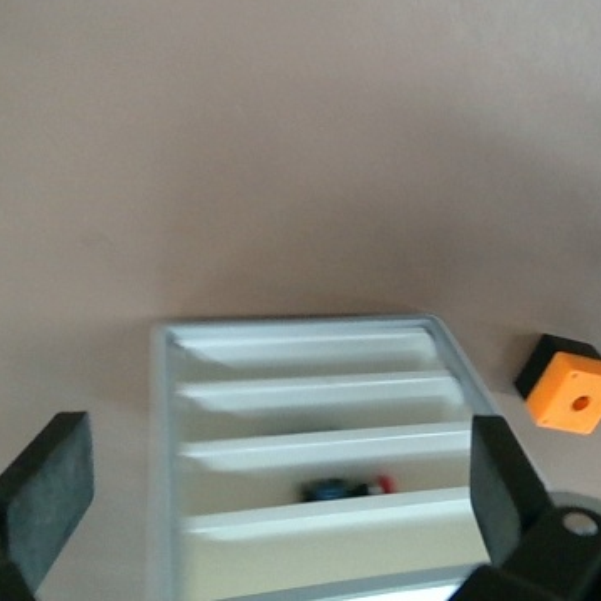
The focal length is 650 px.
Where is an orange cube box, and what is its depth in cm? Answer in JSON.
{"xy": [568, 384], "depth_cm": 67.0}
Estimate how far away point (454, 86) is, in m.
0.568
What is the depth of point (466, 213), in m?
0.629
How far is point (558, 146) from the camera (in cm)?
61.4
